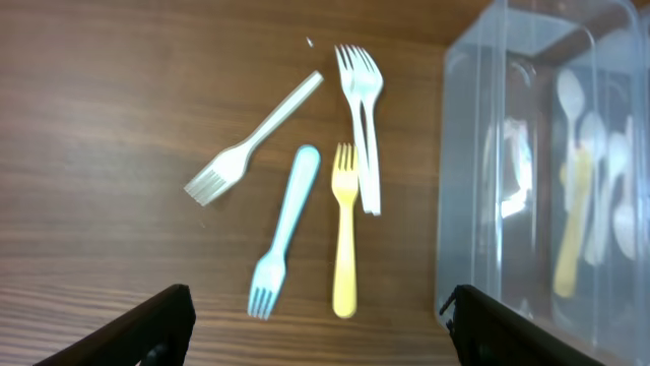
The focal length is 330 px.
Question: Which way must you shift to be aligned with the yellow fork @ (x=346, y=173): left or right?
Answer: right

Question: What's the approach distance from the fingertips to the spoon @ (x=570, y=89)? No need to be exact.
Answer: 31cm

Question: Is the spoon @ (x=570, y=89) rightward of where the gripper currently is?
Answer: yes

